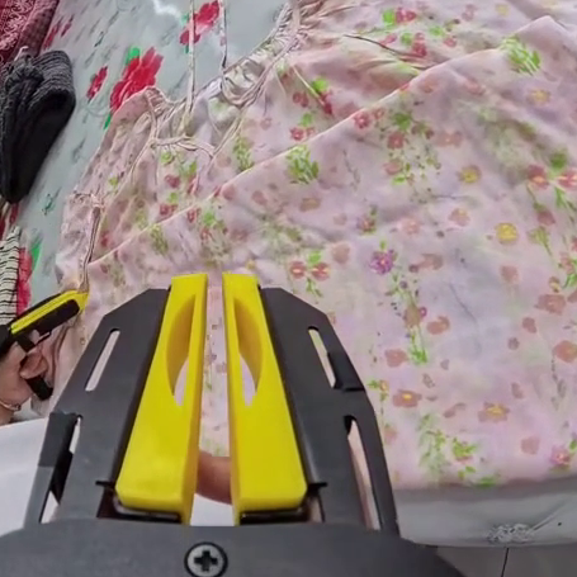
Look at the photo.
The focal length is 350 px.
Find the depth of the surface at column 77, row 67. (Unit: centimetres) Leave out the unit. 61.8
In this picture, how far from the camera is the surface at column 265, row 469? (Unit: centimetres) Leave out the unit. 6.4
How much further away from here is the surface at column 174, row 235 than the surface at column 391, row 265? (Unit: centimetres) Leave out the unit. 10.6
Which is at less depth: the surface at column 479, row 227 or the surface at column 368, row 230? surface at column 479, row 227
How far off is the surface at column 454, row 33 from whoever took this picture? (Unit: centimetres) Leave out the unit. 21.0
